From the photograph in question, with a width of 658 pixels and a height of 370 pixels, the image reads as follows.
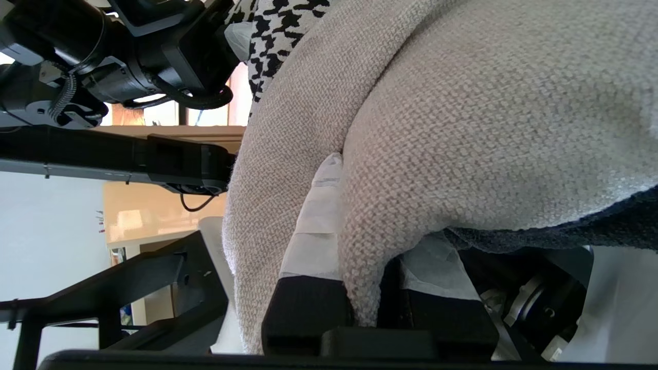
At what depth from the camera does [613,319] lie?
0.41 m

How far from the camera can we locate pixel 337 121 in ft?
0.46

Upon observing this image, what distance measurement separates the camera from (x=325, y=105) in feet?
0.46

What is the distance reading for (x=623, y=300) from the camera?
40.8 centimetres

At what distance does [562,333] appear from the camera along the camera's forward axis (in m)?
0.50

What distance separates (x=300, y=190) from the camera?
0.14 meters

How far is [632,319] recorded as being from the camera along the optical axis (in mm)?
401

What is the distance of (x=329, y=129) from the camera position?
0.465 ft
